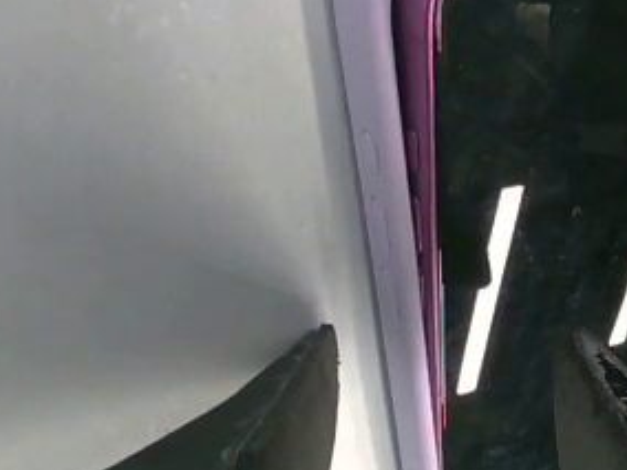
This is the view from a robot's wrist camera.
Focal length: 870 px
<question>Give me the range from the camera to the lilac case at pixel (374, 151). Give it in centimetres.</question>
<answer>13cm</answer>
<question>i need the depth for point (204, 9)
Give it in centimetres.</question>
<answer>11cm</answer>
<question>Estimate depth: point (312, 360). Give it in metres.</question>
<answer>0.13m</answer>
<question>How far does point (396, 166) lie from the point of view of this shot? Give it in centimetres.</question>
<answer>13cm</answer>
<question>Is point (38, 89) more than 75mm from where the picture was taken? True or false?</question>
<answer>true</answer>
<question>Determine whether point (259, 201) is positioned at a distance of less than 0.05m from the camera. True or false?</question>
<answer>false</answer>
